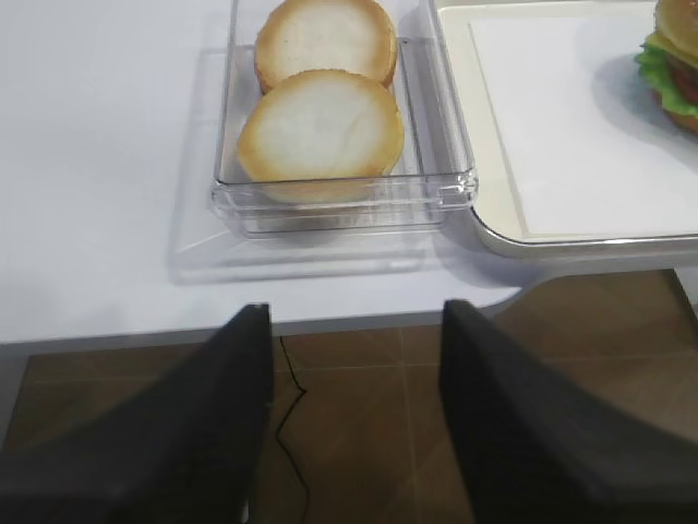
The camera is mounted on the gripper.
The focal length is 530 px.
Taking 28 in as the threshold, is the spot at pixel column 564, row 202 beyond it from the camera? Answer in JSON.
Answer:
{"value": false}
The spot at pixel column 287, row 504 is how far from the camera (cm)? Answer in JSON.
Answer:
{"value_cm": 106.6}
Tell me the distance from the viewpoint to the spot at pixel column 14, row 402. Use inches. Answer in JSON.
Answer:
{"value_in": 45.8}
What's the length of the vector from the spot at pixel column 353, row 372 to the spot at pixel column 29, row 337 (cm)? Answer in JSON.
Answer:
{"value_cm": 98.4}
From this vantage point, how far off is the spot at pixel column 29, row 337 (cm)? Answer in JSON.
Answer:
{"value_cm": 27.7}
